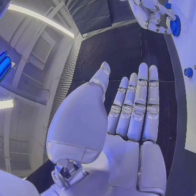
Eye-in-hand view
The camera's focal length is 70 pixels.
Input: Say the depth of the point at [112, 42].
Output: Roughly 0.90 m.
Input: Report the depth value at the vent located at [39, 47].
Output: Roughly 1.35 m.
Input: What's the depth of the point at [59, 37] in this frame?
Output: Roughly 1.81 m.
